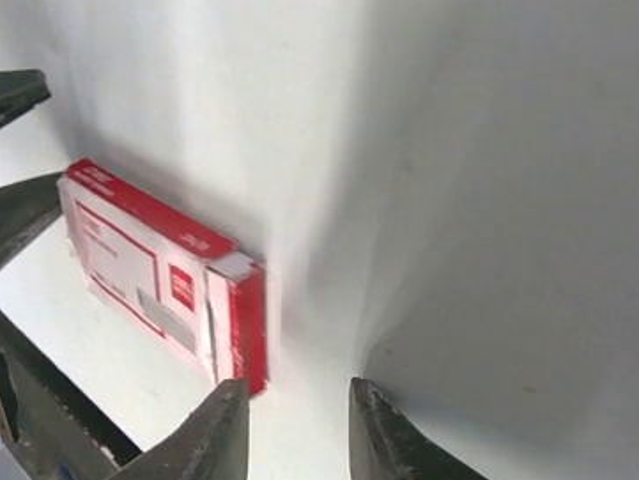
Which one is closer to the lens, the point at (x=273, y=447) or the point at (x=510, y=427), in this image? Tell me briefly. Should be the point at (x=510, y=427).
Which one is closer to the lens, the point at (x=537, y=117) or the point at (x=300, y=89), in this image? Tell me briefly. Should be the point at (x=537, y=117).
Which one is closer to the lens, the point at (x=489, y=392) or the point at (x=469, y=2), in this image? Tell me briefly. Should be the point at (x=469, y=2).
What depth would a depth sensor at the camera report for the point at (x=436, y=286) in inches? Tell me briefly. The point at (x=436, y=286) sits about 4.8 inches away.
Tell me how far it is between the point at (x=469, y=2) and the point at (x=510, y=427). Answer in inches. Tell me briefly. About 2.7 inches.
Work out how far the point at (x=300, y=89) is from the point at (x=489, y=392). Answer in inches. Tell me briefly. Around 2.5 inches, point to point.
